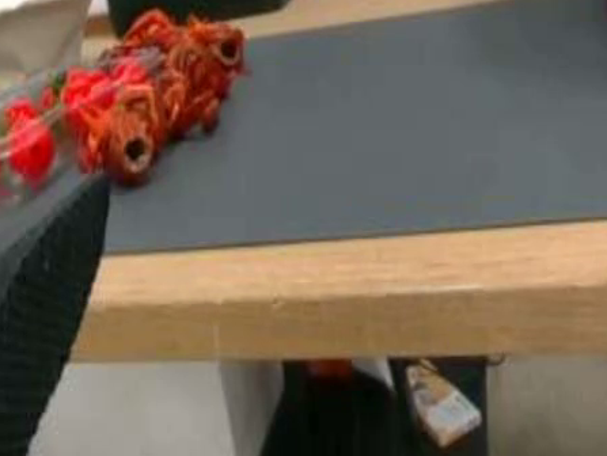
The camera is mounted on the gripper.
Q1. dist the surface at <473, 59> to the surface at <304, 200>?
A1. The distance from the surface at <473, 59> to the surface at <304, 200> is 8.0in.

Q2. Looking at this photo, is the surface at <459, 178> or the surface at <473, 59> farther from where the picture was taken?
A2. Comparing the surface at <459, 178> with the surface at <473, 59>, the object at greater depth is the surface at <473, 59>.

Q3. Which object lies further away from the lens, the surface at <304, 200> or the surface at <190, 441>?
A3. Comparing how far the surface at <304, 200> and the surface at <190, 441> are from the camera, the farther is the surface at <190, 441>.

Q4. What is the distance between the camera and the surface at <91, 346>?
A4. The estimated depth of the surface at <91, 346> from the camera is 11.1in.

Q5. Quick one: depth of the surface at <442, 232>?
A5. The surface at <442, 232> appears at a camera distance of 10.6in.

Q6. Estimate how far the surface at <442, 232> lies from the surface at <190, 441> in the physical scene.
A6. As the crow flies, the surface at <190, 441> to the surface at <442, 232> is 41.3in.

